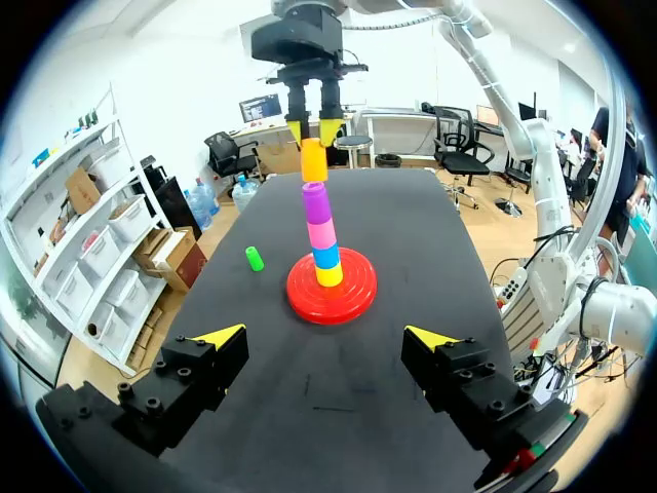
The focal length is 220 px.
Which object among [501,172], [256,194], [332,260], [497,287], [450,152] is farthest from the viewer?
[501,172]

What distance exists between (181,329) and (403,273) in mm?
512

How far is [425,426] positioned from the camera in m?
0.21

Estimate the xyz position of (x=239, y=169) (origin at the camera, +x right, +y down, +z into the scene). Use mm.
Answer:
(-1161, -971, 2252)

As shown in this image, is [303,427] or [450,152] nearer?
[303,427]

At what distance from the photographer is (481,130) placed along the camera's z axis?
1.73 meters

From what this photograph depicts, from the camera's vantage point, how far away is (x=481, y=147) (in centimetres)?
169.4

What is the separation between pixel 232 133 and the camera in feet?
8.06

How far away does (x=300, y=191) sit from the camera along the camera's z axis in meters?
0.80

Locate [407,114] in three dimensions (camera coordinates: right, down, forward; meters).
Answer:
(0.794, -1.568, 2.021)

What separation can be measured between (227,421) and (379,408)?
241 mm

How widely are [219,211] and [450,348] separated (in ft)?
9.46

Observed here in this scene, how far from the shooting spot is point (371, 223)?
1.915 feet

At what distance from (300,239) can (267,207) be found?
262 mm

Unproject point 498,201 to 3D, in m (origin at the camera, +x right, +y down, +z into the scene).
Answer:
(1.847, -0.574, 1.935)

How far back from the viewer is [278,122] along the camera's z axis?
235.2 cm

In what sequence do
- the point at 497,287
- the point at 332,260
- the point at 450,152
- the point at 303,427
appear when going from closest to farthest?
the point at 303,427
the point at 332,260
the point at 497,287
the point at 450,152

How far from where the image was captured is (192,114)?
182.3cm

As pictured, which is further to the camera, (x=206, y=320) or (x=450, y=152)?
(x=450, y=152)

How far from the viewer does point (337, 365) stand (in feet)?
1.01

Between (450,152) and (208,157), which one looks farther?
(208,157)

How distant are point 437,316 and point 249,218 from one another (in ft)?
2.10

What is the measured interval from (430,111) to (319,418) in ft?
9.51
